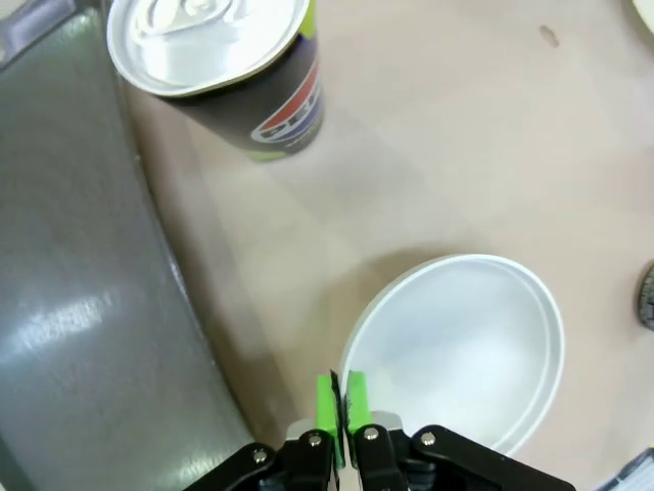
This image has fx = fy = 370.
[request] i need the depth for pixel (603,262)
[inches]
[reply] 7.3 inches
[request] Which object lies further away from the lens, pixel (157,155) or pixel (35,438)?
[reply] Pixel (35,438)
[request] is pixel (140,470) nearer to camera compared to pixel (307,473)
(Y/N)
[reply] N
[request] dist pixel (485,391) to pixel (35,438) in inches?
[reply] 13.2 inches
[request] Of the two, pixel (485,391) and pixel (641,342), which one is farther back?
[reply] Pixel (641,342)
